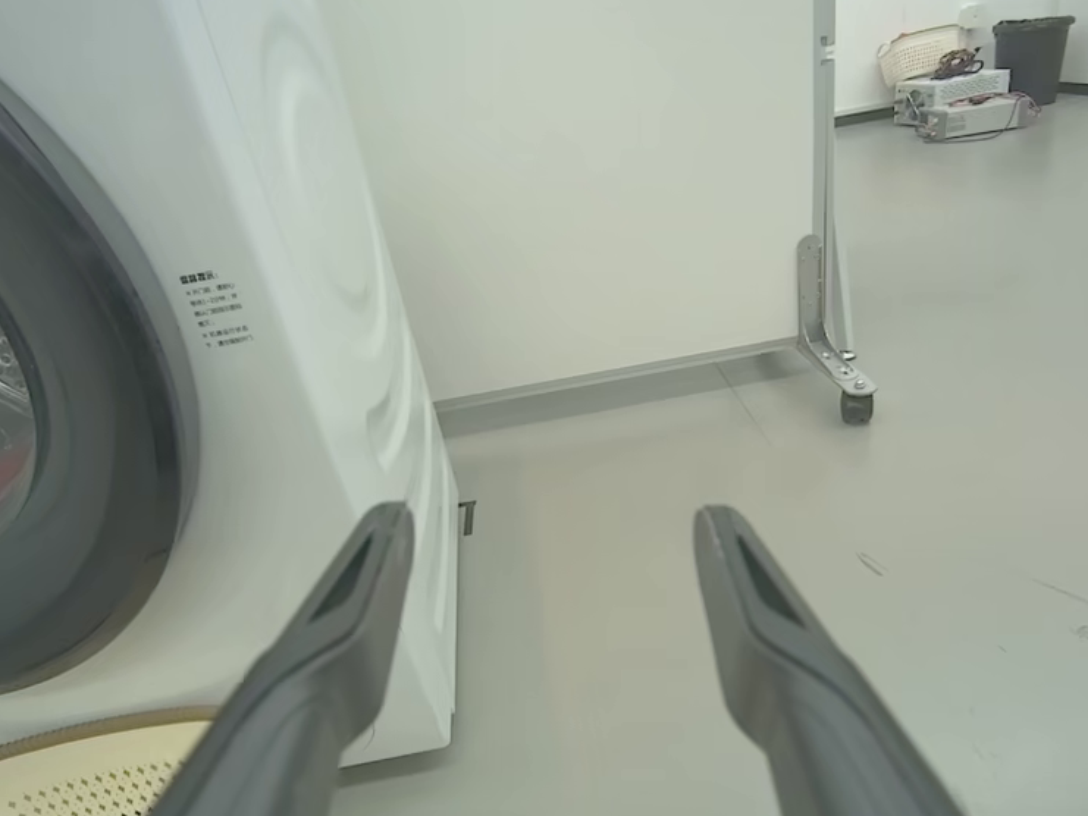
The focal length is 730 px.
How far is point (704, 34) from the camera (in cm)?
85.5
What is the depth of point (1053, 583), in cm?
71.9
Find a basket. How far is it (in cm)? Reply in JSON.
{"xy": [908, 57], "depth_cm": 266.2}
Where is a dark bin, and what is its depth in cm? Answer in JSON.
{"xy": [1031, 38], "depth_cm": 229.9}
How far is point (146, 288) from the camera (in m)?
0.386
